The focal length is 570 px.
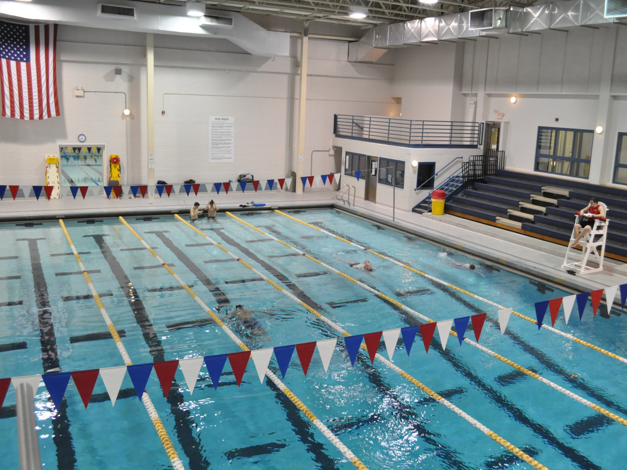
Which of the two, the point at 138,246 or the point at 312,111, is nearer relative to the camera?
the point at 138,246

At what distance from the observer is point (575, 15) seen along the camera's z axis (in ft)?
50.6

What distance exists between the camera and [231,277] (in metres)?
13.3

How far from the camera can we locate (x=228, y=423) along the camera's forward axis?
7363 millimetres

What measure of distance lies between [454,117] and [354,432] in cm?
1815

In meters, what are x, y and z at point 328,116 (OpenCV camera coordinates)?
(0.68, -5.25, 25.37)

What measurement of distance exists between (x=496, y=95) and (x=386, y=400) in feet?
55.3

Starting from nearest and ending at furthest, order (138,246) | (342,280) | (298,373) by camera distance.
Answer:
(298,373) → (342,280) → (138,246)

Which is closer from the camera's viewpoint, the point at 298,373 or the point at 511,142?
the point at 298,373

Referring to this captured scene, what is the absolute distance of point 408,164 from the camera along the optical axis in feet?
68.5

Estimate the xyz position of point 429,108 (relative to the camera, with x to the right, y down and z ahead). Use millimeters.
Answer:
(4912, -5385, 24191)

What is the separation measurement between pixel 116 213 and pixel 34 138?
4.49m

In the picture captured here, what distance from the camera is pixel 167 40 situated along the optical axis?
21716 mm

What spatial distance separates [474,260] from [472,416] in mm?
8059

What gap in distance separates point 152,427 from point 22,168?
53.3ft

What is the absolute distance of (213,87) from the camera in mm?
22910

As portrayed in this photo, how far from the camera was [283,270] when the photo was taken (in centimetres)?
1388

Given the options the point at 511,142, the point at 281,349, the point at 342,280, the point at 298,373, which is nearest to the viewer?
the point at 281,349

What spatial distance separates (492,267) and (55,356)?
1033 centimetres

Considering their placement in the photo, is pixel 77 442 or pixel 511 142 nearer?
pixel 77 442

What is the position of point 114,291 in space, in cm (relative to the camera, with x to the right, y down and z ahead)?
(-416, 119, 1211)

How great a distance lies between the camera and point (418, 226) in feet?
60.4

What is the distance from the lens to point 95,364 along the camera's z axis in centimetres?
882
